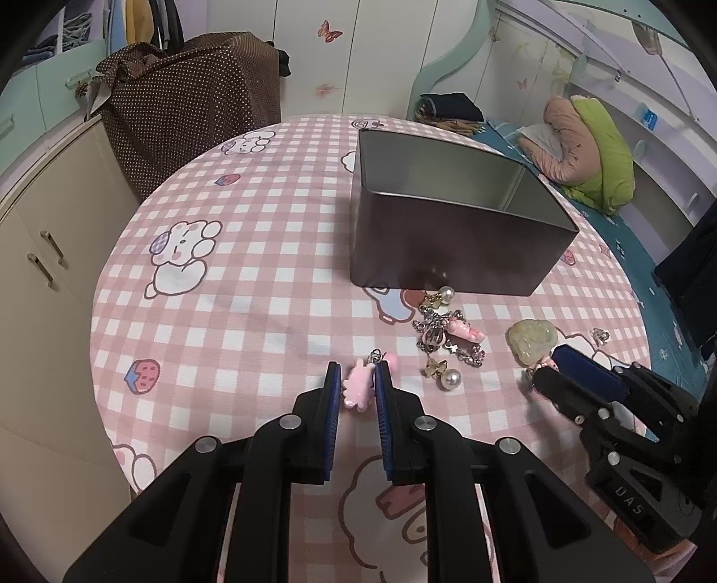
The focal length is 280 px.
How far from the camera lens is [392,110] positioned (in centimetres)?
134.1

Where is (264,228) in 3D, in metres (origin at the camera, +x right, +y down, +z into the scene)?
(-0.074, -0.056, 0.200)

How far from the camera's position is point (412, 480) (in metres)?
0.065

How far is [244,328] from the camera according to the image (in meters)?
0.149

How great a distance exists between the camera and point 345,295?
17.0 cm

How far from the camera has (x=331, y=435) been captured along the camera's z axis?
8.2cm

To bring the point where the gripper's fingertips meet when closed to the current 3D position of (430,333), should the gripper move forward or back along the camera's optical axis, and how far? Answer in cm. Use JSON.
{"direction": "forward", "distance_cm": 2.4}

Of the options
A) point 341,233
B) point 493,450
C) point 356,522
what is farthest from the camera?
point 341,233

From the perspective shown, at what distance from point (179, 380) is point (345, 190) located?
0.204m

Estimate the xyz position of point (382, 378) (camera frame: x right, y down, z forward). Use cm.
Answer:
(0.9, 3.1, 10.7)

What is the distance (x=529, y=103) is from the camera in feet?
4.128

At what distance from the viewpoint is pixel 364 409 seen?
12.5 centimetres

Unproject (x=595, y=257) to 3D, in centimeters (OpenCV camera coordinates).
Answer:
(28.6, -5.3, 24.3)

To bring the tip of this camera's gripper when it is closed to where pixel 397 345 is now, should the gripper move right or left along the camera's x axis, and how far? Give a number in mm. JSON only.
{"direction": "right", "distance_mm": 21}

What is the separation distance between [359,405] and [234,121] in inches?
31.57

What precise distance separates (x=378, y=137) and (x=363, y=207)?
0.091 m

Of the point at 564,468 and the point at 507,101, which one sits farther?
the point at 507,101

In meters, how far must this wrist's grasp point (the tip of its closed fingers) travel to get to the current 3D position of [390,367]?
0.021

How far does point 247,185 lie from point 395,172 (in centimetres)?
13.9

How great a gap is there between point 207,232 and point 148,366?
11.4 centimetres

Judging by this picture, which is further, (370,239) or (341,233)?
(341,233)

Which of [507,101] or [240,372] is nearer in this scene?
[240,372]

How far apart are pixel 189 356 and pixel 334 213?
0.152m

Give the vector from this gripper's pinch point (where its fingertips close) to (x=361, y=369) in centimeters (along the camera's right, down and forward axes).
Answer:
(0.1, 0.0, 0.6)

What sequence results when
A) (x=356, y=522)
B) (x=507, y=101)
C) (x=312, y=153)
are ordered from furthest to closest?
1. (x=507, y=101)
2. (x=312, y=153)
3. (x=356, y=522)

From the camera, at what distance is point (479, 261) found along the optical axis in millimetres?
158

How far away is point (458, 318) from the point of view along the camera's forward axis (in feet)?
0.547
